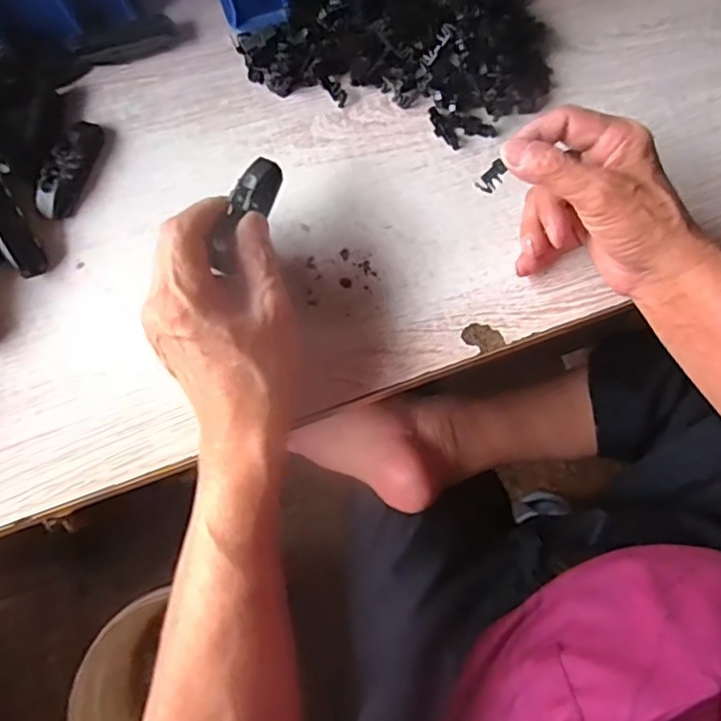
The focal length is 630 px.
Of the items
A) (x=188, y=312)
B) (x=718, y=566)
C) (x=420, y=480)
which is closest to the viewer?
(x=188, y=312)

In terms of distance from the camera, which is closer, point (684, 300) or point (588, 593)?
point (684, 300)

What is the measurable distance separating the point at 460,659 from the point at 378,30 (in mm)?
442

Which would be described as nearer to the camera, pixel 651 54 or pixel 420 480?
pixel 651 54

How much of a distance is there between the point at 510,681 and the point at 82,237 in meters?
0.391

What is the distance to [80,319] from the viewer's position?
42.4 cm

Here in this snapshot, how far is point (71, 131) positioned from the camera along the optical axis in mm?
444

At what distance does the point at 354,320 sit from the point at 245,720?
8.91 inches

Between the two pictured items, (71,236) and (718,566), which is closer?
(718,566)

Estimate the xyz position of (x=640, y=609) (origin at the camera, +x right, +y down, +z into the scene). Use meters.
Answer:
(0.158, 0.139, 0.351)

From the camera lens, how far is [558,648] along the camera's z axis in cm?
37.6

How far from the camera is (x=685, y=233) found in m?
0.329

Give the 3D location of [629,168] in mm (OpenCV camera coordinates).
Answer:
(153, -109, 338)

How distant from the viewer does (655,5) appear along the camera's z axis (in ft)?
1.503

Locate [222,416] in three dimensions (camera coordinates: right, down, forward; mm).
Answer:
(-72, 29, 350)

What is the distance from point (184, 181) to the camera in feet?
1.462

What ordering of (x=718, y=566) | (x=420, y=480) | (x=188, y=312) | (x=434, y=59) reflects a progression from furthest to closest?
1. (x=420, y=480)
2. (x=434, y=59)
3. (x=718, y=566)
4. (x=188, y=312)

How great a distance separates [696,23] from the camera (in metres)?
0.448

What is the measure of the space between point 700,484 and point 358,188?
1.209ft

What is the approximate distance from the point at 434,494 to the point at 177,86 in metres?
0.382

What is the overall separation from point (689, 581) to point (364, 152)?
34.5 cm

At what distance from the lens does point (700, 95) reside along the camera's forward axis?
43.1 centimetres

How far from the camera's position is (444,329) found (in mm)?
411
